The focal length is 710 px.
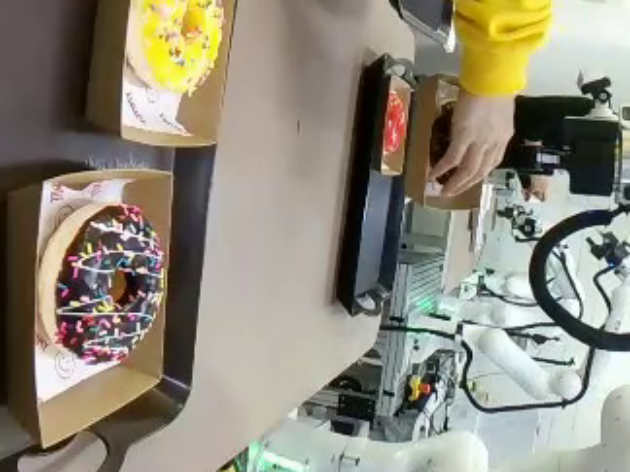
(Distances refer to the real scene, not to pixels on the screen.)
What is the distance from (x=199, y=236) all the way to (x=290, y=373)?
370mm

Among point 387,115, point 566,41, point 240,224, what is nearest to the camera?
point 240,224

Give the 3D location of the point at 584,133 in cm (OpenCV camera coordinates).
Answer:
(29.6, -11.8, 73.7)

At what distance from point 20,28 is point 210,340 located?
1.171ft

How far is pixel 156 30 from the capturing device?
406 millimetres

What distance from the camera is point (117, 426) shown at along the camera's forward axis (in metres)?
0.46

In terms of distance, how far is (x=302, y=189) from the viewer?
80.0cm

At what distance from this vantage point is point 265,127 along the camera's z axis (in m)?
0.68

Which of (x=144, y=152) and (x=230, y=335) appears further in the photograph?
(x=230, y=335)

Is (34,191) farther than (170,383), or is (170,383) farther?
(170,383)

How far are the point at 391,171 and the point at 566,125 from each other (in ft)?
1.20

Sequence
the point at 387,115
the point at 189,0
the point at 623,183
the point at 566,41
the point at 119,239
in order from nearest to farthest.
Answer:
1. the point at 119,239
2. the point at 189,0
3. the point at 623,183
4. the point at 387,115
5. the point at 566,41

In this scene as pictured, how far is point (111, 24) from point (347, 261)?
0.67m

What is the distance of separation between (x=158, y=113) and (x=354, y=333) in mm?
718

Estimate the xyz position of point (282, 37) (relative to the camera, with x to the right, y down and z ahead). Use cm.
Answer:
(-3.4, -19.8, 68.7)

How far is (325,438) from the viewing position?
121.0cm

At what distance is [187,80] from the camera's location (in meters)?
0.45

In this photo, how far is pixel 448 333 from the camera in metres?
2.71

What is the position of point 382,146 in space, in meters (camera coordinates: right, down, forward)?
(0.093, -0.127, 0.986)

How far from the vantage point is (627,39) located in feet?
14.77

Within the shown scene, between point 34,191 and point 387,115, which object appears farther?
point 387,115

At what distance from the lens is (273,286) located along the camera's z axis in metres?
0.76

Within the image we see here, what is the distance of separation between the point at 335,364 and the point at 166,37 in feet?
2.32
